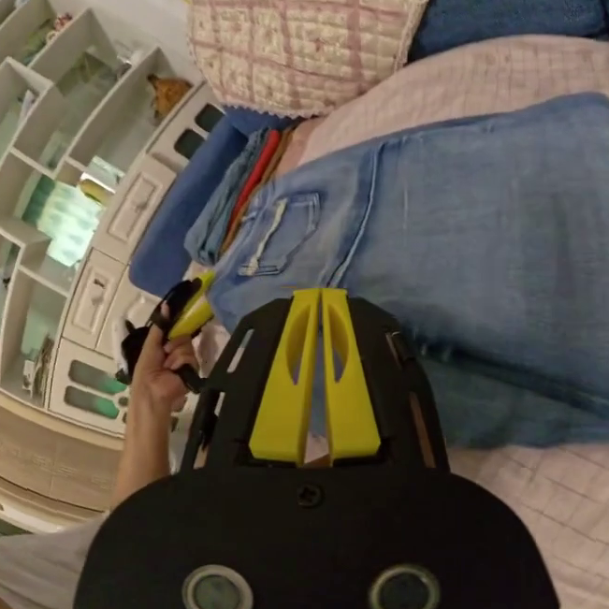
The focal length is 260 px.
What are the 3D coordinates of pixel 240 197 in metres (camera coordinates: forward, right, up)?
(0.740, -0.194, 0.314)

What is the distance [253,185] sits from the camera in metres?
0.73

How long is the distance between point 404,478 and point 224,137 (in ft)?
4.05

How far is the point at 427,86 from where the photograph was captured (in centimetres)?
30.9

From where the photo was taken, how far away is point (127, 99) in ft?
4.00

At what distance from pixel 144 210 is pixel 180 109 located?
0.61 metres

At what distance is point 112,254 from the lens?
1.23 meters

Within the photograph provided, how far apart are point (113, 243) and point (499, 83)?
164.0 centimetres

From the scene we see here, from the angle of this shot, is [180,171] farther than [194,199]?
Yes

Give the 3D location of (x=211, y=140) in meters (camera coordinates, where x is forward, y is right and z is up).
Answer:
(1.008, -0.426, 0.715)

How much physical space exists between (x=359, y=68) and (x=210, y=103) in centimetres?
129.2

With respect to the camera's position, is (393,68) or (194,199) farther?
(194,199)

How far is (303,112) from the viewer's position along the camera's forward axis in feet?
2.06

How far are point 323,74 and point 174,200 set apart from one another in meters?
0.80

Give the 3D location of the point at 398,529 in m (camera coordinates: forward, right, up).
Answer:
(0.039, 0.017, -0.044)

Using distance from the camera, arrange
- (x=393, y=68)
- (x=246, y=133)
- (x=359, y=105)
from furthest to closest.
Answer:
(x=246, y=133) > (x=359, y=105) > (x=393, y=68)

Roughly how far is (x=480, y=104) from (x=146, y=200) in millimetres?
1508

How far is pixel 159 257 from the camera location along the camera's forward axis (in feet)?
3.33

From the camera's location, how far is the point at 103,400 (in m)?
1.44

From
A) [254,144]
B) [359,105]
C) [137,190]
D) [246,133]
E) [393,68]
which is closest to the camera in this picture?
[393,68]

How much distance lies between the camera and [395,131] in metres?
0.34

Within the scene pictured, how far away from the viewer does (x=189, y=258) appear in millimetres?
1063

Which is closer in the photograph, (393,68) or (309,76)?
(393,68)
